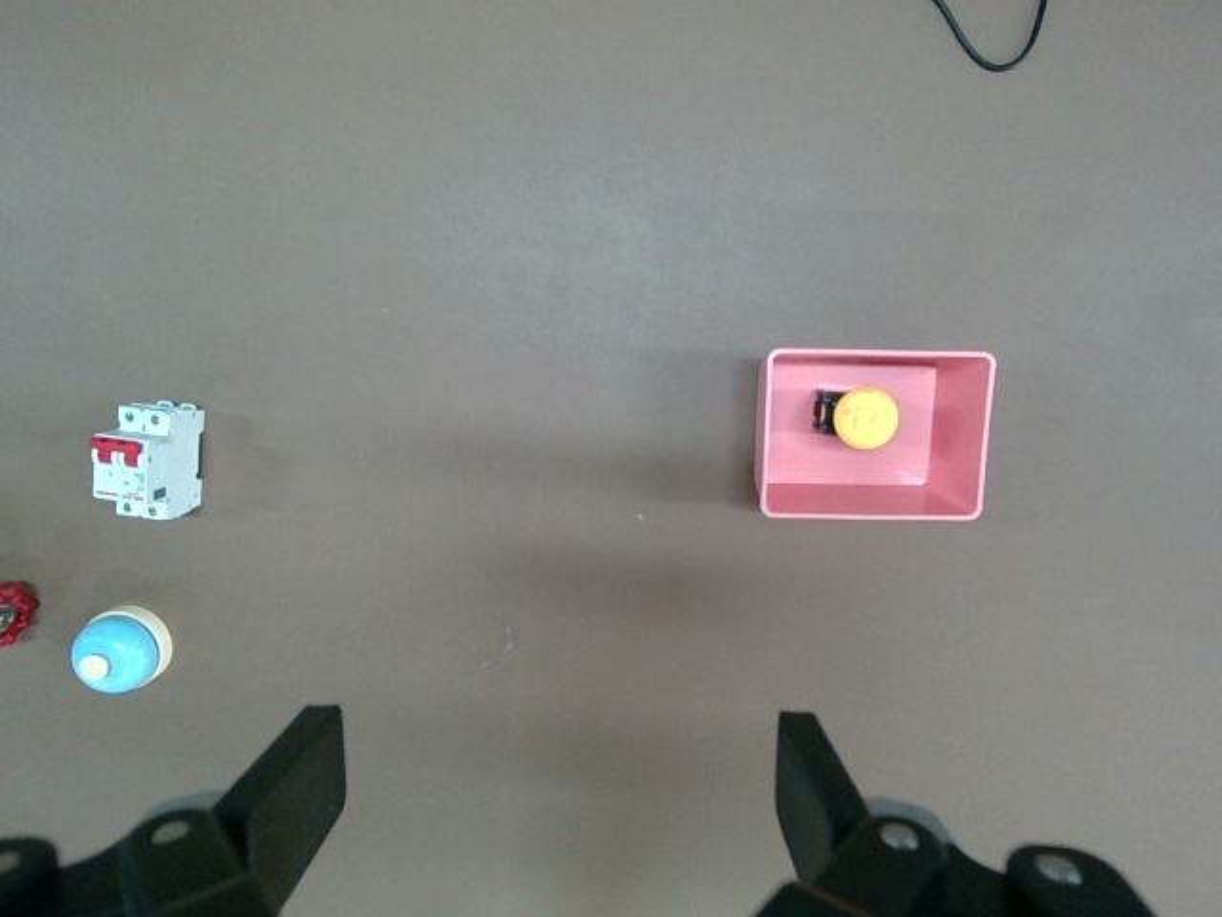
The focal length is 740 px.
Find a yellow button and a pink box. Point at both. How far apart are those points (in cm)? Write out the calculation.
Yellow button: pixel (867, 415), depth ≈ 45.7 cm
Pink box: pixel (927, 476), depth ≈ 54.2 cm
Offset across the image ≈ 8.3 cm
Depth offset = 54.2 - 45.7 = 8.5 cm
Distance = sqrt(offset across the image^2 + depth offset^2) = sqrt(8.3^2 + 8.5^2) = 11.9 cm
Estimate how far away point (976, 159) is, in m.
0.507
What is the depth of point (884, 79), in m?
0.499
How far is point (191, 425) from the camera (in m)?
0.531
